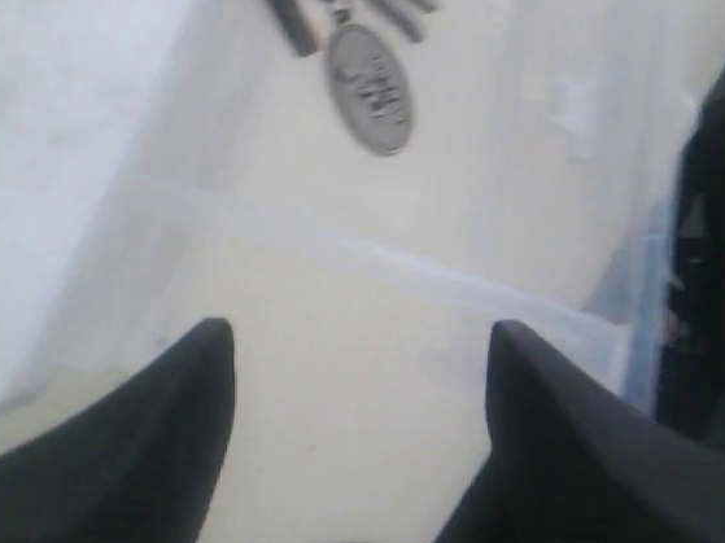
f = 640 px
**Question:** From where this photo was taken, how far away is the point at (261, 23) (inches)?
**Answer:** The camera is 13.2 in from the point at (261, 23).

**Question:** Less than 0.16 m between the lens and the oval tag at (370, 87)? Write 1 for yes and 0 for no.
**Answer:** 0

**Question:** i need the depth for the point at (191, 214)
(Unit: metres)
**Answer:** It's 0.315 m away.

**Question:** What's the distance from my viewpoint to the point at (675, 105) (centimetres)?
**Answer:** I'd say 39.1 cm.

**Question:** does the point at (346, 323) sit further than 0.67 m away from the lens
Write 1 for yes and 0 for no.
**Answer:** 0

